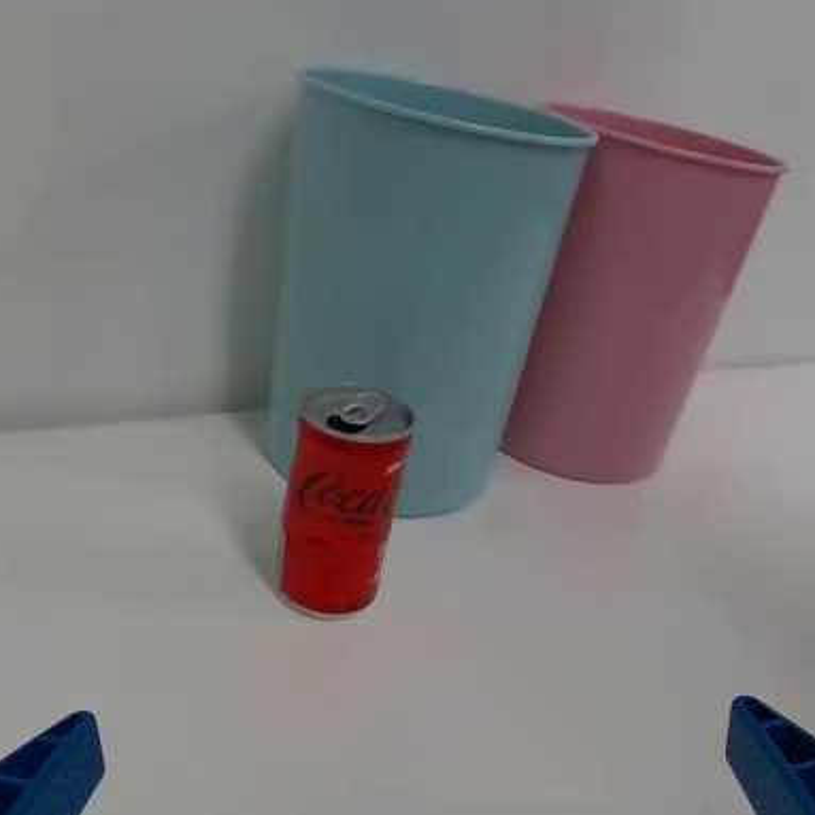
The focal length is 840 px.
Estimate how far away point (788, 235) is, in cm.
79.3
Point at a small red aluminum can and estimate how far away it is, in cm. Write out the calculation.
Pixel: (341, 507)
Opposite edges: (321, 616), (361, 392)
Apparent size = √((361 - 321)² + (616 - 392)²) = 228 px
Real size ≈ 10.9 cm
Distance from the camera = focal length · real size / apparent size = 840 · 10.9 / 228 = 40.2 cm
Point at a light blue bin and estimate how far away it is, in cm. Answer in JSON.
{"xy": [418, 281], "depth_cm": 42.3}
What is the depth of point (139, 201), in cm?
47.1
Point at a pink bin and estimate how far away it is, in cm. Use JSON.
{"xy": [639, 294], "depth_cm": 51.6}
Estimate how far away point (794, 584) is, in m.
0.51
